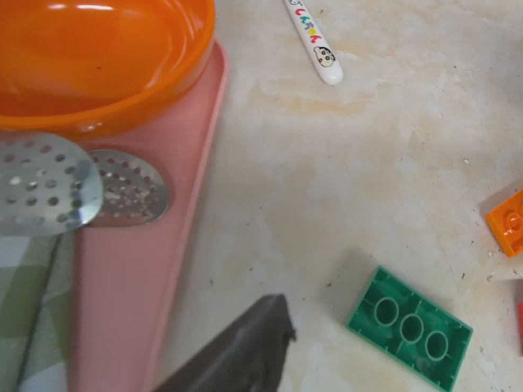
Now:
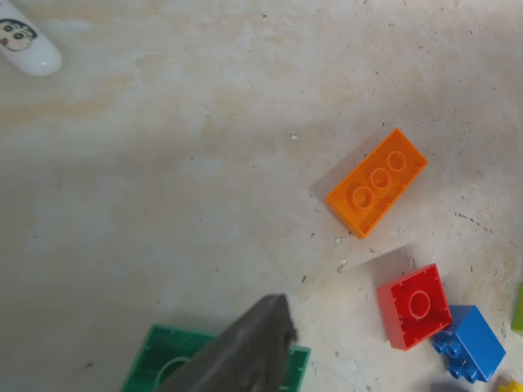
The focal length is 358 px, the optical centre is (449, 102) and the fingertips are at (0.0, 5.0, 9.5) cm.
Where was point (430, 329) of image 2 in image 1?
out of view
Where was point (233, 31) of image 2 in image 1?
[435, 74]
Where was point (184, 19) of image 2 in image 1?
[407, 61]
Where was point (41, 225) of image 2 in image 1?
[318, 179]
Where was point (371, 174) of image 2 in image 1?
[522, 205]
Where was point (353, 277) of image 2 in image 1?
[499, 289]
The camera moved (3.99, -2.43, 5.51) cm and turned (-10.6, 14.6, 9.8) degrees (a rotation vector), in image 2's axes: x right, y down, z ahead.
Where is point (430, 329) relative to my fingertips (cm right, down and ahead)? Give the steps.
In image 1: out of view, so can't triangulate
Depth by eye ≈ 19.4 cm
Right of the camera ≈ -1.1 cm
Down from the camera ≈ 11.5 cm
Offset = (right, down, depth) − fingertips = (-1.1, 11.5, 19.4) − (0.0, 5.0, 9.5) = (-1.1, 6.5, 9.9) cm
Between the fingers? no
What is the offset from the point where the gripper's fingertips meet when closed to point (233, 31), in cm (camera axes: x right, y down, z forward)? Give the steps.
In image 1: (435, 74)
Lens distortion: small
With the camera's turn undone = (435, 74) rotated by (10.6, -14.6, -9.8) degrees = (328, 14)
Disparity in x = 328 − 233 = 95 px
Pixels from centre = 328 − 449 = -121 px
Depth = (focal length × move right − pixels from centre × move ahead) / disparity = (358 × 3.99 − (-121) × 5.51) / 95 = (1428.42 − (-666.71)) / 95 = 2095.13 / 95 = 22.1 cm
Right of the camera ≈ -13.4 cm
Down from the camera ≈ -4.1 cm
Offset = (right, down, depth) − fingertips = (-13.4, -4.1, 22.1) − (0.0, 5.0, 9.5) = (-13.4, -9.1, 12.6) cm
Between the fingers? no
